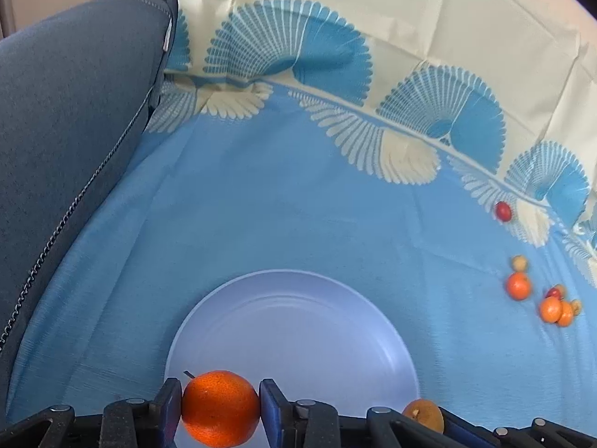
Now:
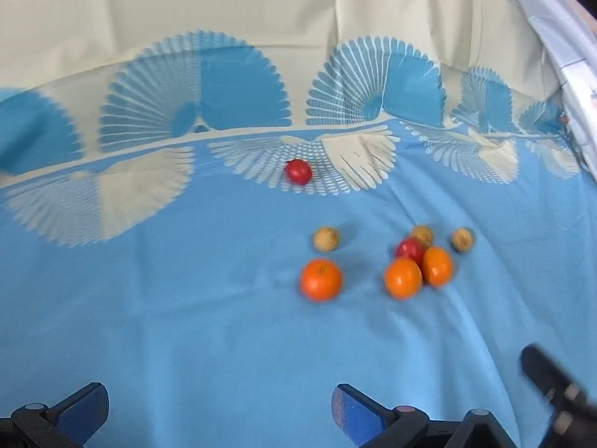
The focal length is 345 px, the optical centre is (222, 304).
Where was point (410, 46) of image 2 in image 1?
[580, 166]
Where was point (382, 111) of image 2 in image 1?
[545, 198]
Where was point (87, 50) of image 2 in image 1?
[409, 36]
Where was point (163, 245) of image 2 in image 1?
[430, 210]
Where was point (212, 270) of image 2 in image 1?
[461, 245]
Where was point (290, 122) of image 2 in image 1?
[495, 172]
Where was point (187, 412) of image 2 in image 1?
[453, 328]
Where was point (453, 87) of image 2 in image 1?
[589, 207]
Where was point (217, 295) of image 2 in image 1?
[465, 263]
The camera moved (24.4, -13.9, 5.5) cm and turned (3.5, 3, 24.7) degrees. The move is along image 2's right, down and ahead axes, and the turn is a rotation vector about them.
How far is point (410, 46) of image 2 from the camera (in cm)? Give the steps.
Same point in image 1: (580, 166)
Lens distortion: too large to triangulate
Depth by eye ≈ 35.5 cm
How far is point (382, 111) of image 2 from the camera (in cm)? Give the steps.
Same point in image 1: (545, 198)
Lens distortion: too large to triangulate
Depth by eye ≈ 43.9 cm
